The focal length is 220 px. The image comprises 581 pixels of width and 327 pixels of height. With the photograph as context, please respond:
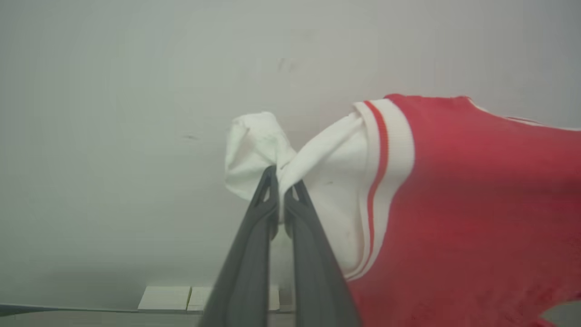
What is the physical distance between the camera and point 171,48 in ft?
0.73

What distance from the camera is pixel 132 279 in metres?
0.38

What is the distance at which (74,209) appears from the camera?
1.091 ft

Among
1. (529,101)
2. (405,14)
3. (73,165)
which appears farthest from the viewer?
(73,165)

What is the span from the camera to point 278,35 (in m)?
0.22

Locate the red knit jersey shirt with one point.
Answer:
(454,190)

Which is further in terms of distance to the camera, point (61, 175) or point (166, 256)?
point (166, 256)

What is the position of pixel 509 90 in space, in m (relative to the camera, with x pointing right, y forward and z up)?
(0.250, 0.238, 0.074)

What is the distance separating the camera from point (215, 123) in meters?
0.26

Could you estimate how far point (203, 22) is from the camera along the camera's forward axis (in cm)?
21.1

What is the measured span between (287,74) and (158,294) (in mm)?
423

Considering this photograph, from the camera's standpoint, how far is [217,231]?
1.144 ft

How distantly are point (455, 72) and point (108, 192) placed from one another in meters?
0.47

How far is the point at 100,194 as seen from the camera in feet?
1.04

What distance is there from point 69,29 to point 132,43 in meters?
0.07

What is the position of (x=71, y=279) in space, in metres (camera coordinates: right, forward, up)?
(-0.380, 0.367, -0.217)

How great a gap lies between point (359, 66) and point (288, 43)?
0.251ft
